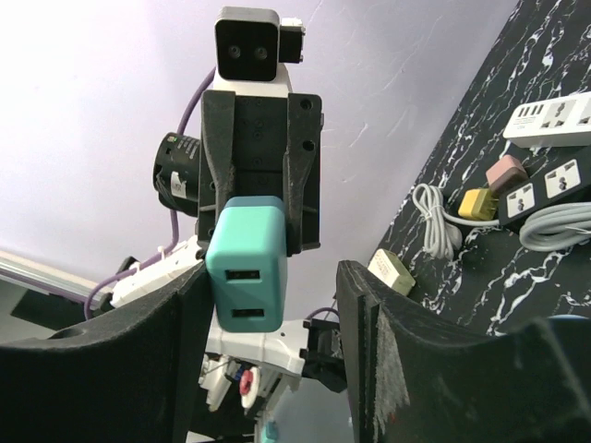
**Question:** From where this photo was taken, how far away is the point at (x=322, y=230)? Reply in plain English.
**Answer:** Around 80.3 cm.

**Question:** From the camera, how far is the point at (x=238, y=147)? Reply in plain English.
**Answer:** 22.1 cm.

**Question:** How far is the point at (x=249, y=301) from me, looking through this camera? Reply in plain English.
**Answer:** Around 13.7 cm.

